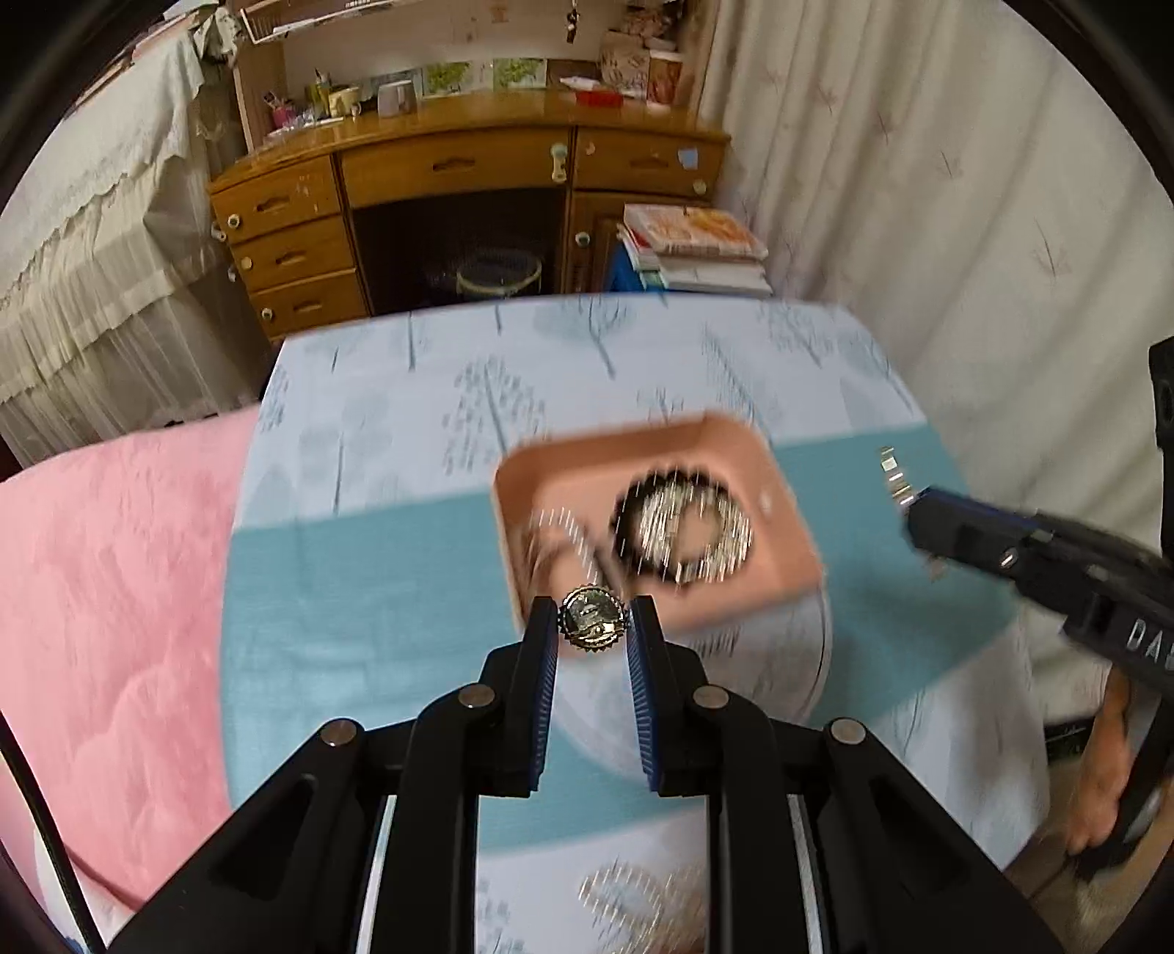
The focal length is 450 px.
(1) Would the test x > width / 2 evaluate to true for the pink jewelry box seen at (796, 539)?
Solution: yes
(2) If the robot was trying to centre the pink jewelry box seen at (796, 539), did its aim overshoot to the left?
Solution: yes
